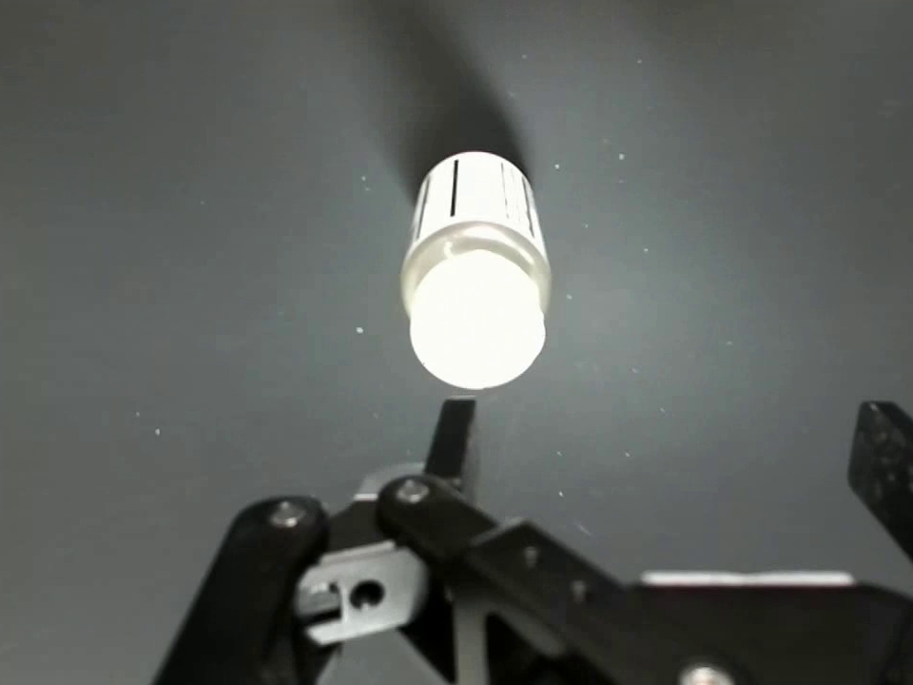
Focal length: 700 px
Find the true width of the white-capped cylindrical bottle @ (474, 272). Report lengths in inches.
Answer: 1.9 inches
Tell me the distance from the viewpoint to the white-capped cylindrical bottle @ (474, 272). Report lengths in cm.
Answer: 20.2 centimetres
